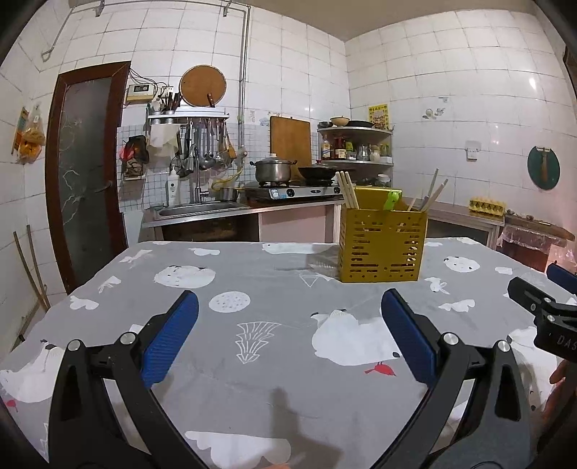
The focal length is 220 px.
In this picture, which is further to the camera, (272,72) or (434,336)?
(272,72)

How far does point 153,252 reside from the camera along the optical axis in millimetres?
468

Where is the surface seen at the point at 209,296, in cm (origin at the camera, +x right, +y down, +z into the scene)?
(-12.4, 10.3, 32.4)

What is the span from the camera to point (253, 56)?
1.492 meters

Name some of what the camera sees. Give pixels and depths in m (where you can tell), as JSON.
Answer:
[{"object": "grey patterned tablecloth", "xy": [252, 289], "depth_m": 0.351}, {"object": "yellow slotted utensil holder", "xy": [381, 245], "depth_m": 0.357}, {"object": "sink", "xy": [202, 209]}, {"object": "pot", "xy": [272, 171], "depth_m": 1.419}]

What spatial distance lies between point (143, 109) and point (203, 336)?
1.603 m

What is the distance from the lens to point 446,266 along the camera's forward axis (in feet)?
1.315

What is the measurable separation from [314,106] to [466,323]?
220.5 cm

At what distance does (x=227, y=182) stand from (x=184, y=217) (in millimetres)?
691

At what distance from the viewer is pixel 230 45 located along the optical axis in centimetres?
134.8

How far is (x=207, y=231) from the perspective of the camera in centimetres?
112.6

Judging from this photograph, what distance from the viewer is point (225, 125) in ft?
4.860

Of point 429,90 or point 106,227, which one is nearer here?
point 106,227

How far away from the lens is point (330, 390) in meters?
0.162

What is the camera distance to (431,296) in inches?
11.89

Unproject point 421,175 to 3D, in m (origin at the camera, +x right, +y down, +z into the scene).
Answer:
(1.218, -0.505, 1.750)

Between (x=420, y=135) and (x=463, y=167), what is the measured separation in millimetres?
500

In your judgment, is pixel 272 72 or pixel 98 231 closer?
pixel 98 231
